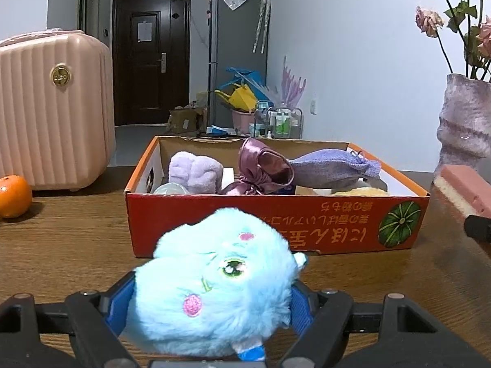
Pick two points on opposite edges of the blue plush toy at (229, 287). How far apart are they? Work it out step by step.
Actual size ≈ 7.0 cm
Opposite edges: (136, 269), (290, 299)
Size in the image = √((290 − 136)² + (299 − 269)²) = 157 px
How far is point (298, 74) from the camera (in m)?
1.941
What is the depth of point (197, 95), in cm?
447.4
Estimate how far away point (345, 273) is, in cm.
27.5
